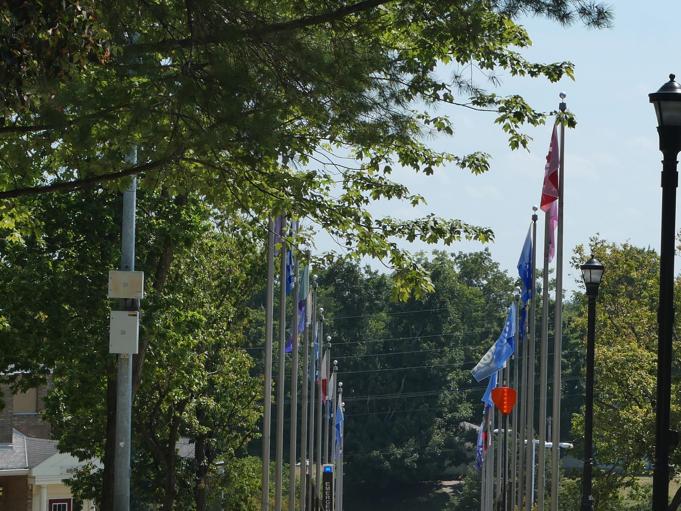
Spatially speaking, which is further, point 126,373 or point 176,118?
point 126,373

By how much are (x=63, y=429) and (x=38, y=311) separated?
1105cm

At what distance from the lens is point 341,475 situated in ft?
236

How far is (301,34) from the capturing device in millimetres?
13802

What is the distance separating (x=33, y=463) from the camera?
163 ft

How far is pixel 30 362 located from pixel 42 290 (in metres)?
1.96

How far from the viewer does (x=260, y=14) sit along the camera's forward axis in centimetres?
1395

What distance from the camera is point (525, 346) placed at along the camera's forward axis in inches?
1495

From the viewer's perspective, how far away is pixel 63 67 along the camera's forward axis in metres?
10.4

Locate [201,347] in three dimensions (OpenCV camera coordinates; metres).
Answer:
(-5.02, 3.36, 45.96)

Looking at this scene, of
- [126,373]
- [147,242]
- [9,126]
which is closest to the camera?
[9,126]

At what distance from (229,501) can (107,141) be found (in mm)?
40110

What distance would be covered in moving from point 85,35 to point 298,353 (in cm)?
3285

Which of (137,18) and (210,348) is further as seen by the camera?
(210,348)

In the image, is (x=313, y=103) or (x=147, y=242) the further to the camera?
(x=147, y=242)

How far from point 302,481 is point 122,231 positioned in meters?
16.0

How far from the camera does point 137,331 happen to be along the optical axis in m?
27.6

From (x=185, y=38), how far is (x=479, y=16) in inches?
128

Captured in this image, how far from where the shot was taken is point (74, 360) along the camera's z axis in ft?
106

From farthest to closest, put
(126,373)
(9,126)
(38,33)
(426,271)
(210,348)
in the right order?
(210,348) > (126,373) > (426,271) > (9,126) > (38,33)

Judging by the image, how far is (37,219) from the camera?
102ft

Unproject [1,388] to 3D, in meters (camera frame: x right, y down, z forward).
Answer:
(-11.17, 4.40, 42.09)

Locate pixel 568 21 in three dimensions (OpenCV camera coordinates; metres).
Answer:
(2.37, -2.43, 13.09)
